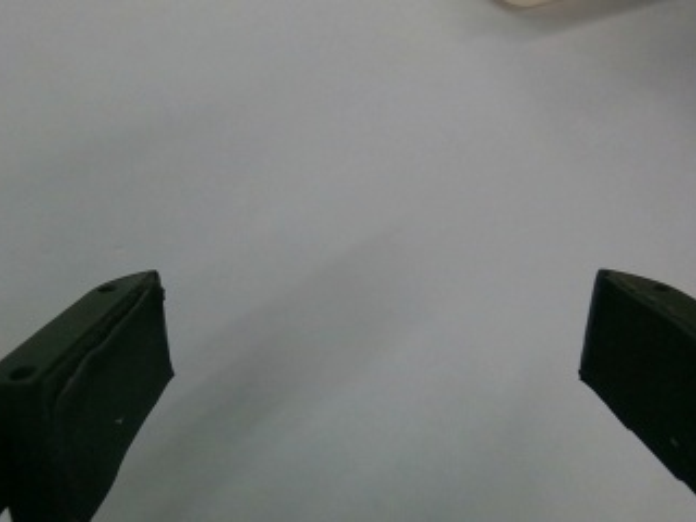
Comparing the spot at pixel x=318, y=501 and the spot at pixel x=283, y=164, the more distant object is the spot at pixel x=283, y=164.
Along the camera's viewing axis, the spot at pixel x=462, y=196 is 8 inches out.
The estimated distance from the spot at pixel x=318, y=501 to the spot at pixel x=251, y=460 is 1 inch.
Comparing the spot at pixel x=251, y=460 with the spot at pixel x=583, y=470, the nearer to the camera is the spot at pixel x=251, y=460.
